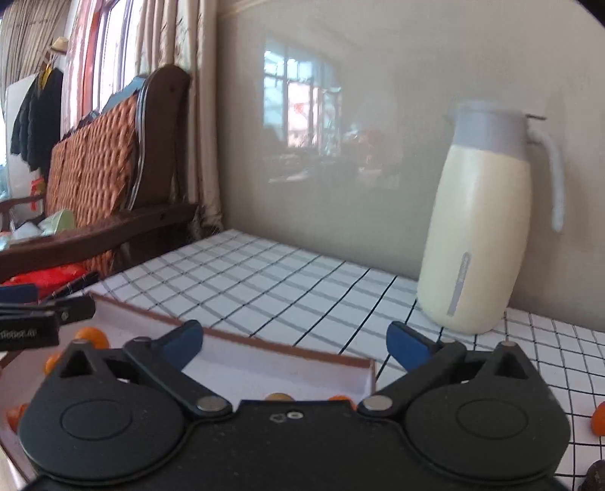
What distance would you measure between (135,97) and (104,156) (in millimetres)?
190

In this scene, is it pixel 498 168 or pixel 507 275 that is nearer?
pixel 498 168

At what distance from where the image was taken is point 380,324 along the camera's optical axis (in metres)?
0.327

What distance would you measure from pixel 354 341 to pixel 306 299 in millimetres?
100

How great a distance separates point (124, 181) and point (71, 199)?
22.39 inches

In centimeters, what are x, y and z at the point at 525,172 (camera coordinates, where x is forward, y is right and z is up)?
(22.1, 24.9, 9.2)

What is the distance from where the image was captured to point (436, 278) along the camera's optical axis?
0.307 m

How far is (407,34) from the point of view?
320 millimetres

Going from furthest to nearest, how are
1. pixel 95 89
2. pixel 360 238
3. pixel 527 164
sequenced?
pixel 95 89, pixel 360 238, pixel 527 164

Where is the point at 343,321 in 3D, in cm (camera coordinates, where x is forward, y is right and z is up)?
(33.4, 5.8, -7.7)

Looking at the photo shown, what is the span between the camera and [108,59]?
4.082 feet

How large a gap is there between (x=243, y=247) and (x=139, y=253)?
234 millimetres

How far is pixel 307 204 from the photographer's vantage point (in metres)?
0.539

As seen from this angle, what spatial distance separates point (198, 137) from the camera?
58.3 centimetres

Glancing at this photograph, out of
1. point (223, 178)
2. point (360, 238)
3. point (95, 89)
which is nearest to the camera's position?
point (360, 238)

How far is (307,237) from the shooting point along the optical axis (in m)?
0.563

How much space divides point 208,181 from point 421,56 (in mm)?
517

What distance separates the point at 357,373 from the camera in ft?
0.698

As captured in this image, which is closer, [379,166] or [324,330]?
[324,330]

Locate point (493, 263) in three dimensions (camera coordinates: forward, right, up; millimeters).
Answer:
(255, 217, -6)

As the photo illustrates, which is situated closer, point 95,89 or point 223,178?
point 223,178

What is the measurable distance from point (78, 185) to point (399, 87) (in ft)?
3.429

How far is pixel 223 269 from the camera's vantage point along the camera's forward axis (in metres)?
0.453
